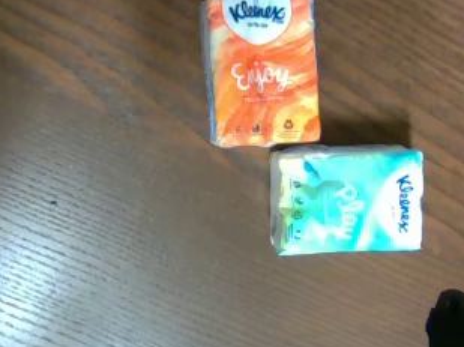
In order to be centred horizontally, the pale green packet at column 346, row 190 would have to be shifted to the left.
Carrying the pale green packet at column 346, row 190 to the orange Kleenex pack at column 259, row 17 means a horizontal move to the left in the frame.
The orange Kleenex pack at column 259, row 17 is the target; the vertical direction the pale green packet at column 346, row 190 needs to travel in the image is up.
